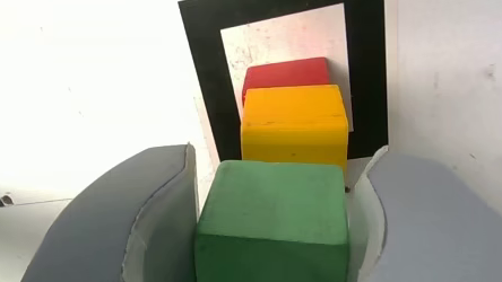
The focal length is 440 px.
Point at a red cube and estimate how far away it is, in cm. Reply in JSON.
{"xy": [287, 75], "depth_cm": 21.7}
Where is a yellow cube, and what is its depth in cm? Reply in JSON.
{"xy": [294, 125], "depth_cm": 17.2}
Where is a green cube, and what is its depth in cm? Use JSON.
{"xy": [273, 238], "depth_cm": 10.9}
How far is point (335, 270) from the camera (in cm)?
10.8
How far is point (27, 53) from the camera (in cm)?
25.4
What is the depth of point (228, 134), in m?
0.262
